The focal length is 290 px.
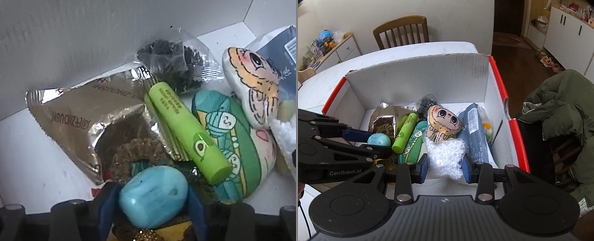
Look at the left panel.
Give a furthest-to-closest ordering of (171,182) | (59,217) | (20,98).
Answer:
(20,98) → (171,182) → (59,217)

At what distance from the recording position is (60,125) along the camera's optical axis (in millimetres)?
179

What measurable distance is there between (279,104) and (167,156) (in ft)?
0.288

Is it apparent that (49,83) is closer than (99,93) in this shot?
No

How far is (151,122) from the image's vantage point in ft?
0.570

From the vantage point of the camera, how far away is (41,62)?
188 millimetres

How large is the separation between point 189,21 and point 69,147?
14.7cm

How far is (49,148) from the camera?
20.4 cm

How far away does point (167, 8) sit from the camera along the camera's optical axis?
21.0cm

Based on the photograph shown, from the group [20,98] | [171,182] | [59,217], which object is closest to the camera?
[59,217]

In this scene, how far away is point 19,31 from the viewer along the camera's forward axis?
15.7cm

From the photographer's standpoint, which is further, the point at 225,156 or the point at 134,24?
the point at 134,24

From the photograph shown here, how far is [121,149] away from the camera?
6.60 inches

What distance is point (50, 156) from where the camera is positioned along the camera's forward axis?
0.202 m

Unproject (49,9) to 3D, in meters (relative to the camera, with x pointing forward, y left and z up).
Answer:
(0.157, 0.059, 0.066)

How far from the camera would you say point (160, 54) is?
216 millimetres

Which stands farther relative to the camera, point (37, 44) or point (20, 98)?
point (20, 98)

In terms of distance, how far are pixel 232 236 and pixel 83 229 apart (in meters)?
0.055

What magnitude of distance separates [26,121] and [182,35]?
0.493 feet

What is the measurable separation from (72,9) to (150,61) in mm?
76

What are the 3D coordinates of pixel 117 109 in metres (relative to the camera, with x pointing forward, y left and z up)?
(0.173, 0.019, 0.007)

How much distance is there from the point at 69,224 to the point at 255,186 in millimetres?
124

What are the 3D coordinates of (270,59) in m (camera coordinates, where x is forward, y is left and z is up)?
(0.206, -0.094, 0.047)
